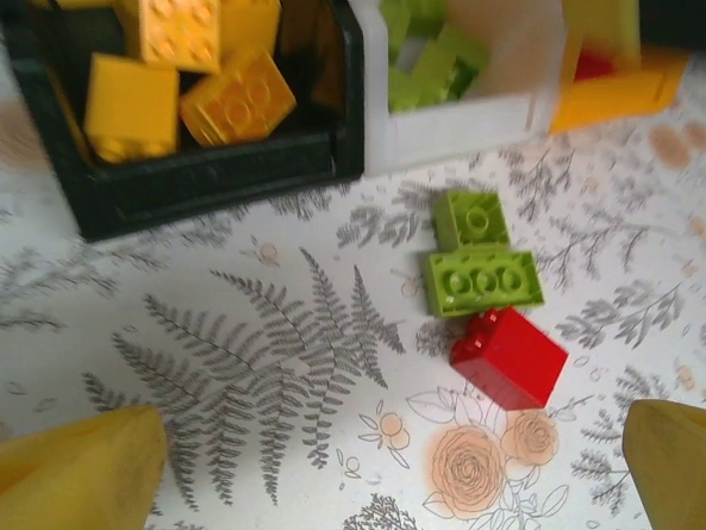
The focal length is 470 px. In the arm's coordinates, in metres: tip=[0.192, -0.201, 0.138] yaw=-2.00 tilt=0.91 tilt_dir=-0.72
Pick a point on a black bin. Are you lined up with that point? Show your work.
Black bin: at (316, 149)
Where the gripper would land if lowered straight down: (294, 441)
Offset right in the picture ≈ -0.007 m, after correcting for the viewing angle (in raw pixels, the point is right of the landing spot)
Offset up in the picture ≈ 0.118 m
Picture right, in the arm's axes = (cos(yaw), sin(yaw)) = (cos(-2.00), sin(-2.00)) = (-0.416, -0.909)
Picture up, in the arm's axes = (-sin(yaw), cos(yaw)) = (0.909, -0.416)
Move = offset right × picture right + offset up × picture up = -0.007 × (-0.416, -0.909) + 0.118 × (0.909, -0.416) = (0.110, -0.043) m
Goal = tip + move = (0.192, -0.201) + (0.110, -0.043) = (0.302, -0.244) m
Distance to move = √(0.110² + (-0.043)²) = 0.118 m
Lined up (within 0.02 m)? 0.118 ≥ 0.02, so no
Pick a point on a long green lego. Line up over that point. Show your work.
Long green lego: at (467, 282)
Where the gripper would land if lowered straight down: (294, 441)
Offset right in the picture ≈ 0.082 m
Offset up in the picture ≈ 0.077 m
Picture right, in the arm's axes = (cos(yaw), sin(yaw)) = (cos(-2.00), sin(-2.00)) = (-0.416, -0.909)
Picture up, in the arm's axes = (-sin(yaw), cos(yaw)) = (0.909, -0.416)
Move = offset right × picture right + offset up × picture up = 0.082 × (-0.416, -0.909) + 0.077 × (0.909, -0.416) = (0.036, -0.107) m
Goal = tip + move = (0.192, -0.201) + (0.036, -0.107) = (0.228, -0.308) m
Distance to move = √(0.036² + (-0.107)²) = 0.113 m
Already lined up (within 0.02 m)? 0.113 ≥ 0.02, so no
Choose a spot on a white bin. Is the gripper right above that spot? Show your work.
White bin: at (508, 8)
Where the gripper would land if lowered straight down: (294, 441)
Offset right in the picture ≈ 0.095 m
Offset up in the picture ≈ 0.227 m
Picture right, in the arm's axes = (cos(yaw), sin(yaw)) = (cos(-2.00), sin(-2.00)) = (-0.416, -0.909)
Picture up, in the arm's axes = (-sin(yaw), cos(yaw)) = (0.909, -0.416)
Move = offset right × picture right + offset up × picture up = 0.095 × (-0.416, -0.909) + 0.227 × (0.909, -0.416) = (0.167, -0.181) m
Goal = tip + move = (0.192, -0.201) + (0.167, -0.181) = (0.359, -0.382) m
Distance to move = √(0.167² + (-0.181)²) = 0.246 m
Lined up (within 0.02 m)? 0.246 ≥ 0.02, so no
